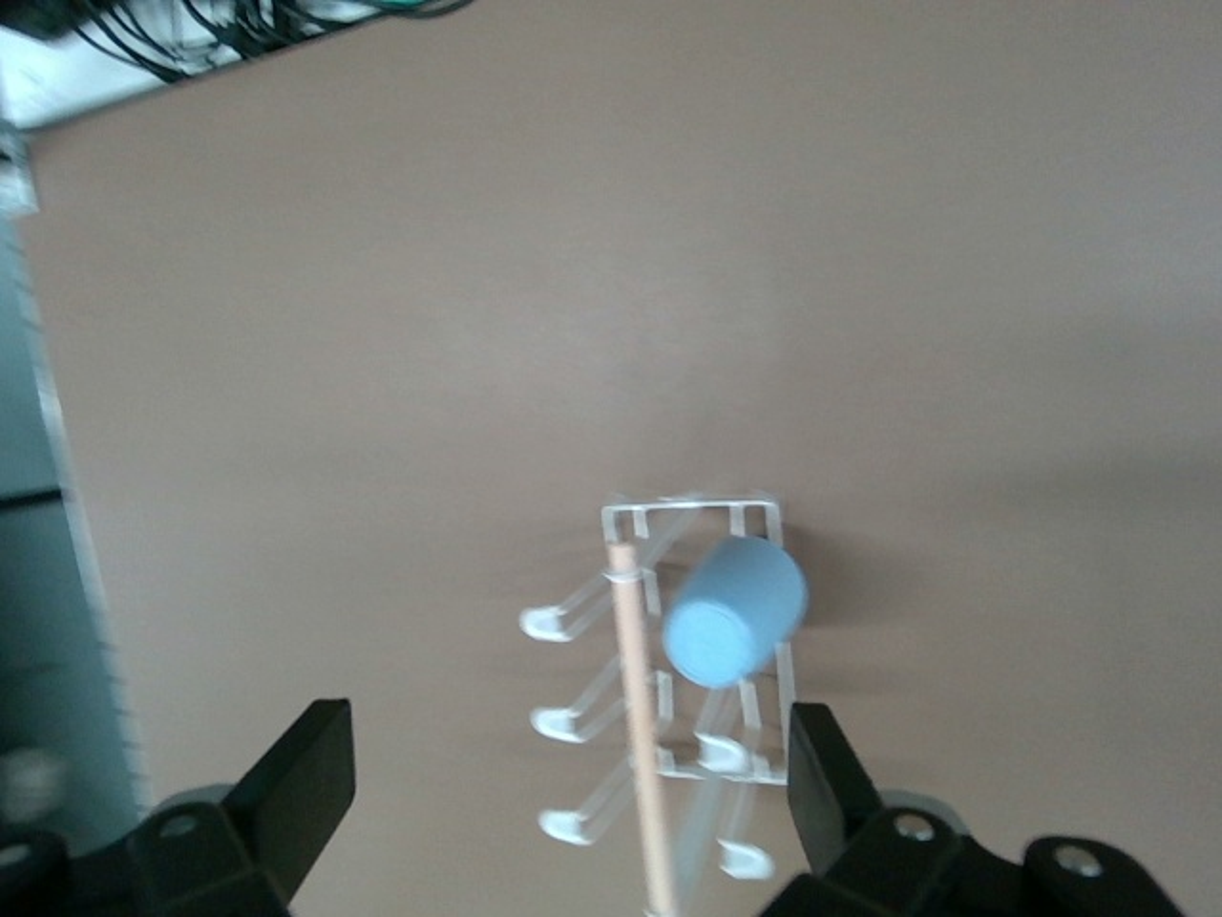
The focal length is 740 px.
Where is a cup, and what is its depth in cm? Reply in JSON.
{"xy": [736, 612], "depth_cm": 41.6}
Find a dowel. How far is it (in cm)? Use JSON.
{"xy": [640, 767], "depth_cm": 43.1}
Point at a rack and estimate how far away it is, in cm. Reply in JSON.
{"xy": [692, 512], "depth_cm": 57.9}
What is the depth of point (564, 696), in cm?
64.7
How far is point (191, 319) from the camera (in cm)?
70.3
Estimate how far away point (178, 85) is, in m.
0.665
